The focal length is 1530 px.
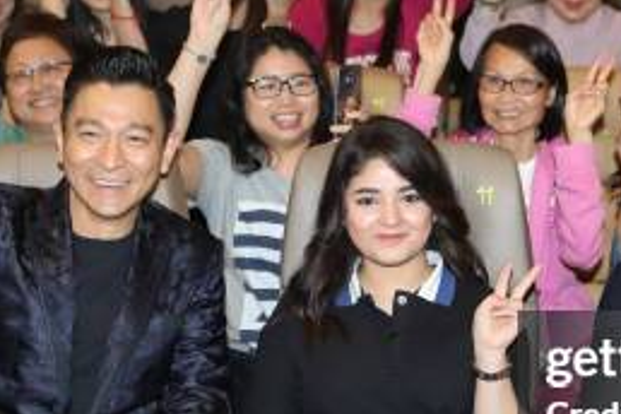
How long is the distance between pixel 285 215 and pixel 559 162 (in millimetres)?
646

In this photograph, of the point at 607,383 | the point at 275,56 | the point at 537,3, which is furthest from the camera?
the point at 537,3

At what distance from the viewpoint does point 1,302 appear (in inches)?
113

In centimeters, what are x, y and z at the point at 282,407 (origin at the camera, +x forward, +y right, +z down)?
(281, -5, 37)

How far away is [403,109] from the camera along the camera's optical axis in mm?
3679

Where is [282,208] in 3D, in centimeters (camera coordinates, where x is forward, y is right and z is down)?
(338, -6, 0)

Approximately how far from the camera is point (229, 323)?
3.38 metres

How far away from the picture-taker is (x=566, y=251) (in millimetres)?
3469

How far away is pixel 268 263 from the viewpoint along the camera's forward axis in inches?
131

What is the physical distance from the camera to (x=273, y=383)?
2825mm

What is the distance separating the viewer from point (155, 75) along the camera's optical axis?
2.94 meters

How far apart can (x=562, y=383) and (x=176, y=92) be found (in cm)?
116

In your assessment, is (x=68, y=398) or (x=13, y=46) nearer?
(x=68, y=398)

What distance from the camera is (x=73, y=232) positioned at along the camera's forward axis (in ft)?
9.65

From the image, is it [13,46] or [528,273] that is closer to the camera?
[528,273]

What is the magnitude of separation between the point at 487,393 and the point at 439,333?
0.18m

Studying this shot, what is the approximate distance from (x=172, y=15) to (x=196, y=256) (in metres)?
2.01

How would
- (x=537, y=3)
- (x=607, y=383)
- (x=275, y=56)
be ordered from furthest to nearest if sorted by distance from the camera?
(x=537, y=3) > (x=275, y=56) > (x=607, y=383)

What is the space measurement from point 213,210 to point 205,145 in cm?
16

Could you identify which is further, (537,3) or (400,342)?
(537,3)

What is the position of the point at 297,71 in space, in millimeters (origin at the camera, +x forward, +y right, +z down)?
(3416, -29, -303)

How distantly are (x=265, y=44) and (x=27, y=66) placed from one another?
62 centimetres

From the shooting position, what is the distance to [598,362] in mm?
2817
